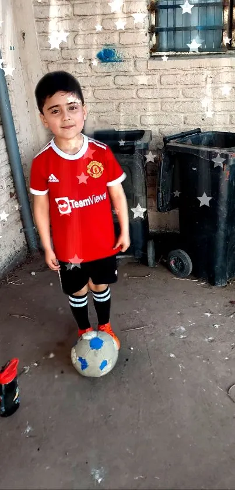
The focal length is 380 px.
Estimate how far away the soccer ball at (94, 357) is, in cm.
177.9
